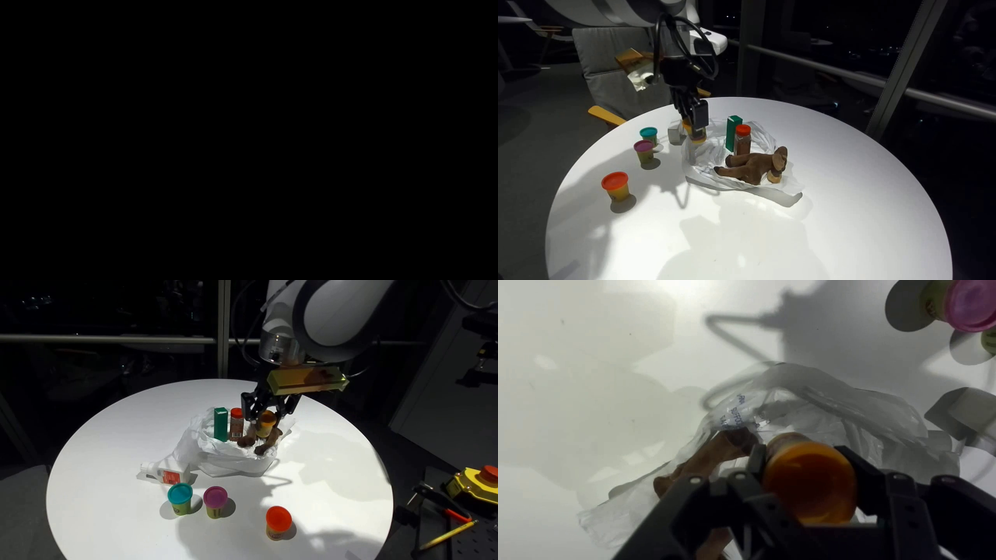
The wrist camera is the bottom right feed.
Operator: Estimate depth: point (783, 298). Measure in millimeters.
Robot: 268 mm
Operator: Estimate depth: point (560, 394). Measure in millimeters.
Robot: 310 mm
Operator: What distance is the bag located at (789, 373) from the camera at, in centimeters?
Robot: 25.2 cm
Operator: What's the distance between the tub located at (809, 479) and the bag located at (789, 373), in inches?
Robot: 5.1 in
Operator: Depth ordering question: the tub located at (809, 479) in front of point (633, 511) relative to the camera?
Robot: yep
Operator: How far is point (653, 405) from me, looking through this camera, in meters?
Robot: 0.315 m
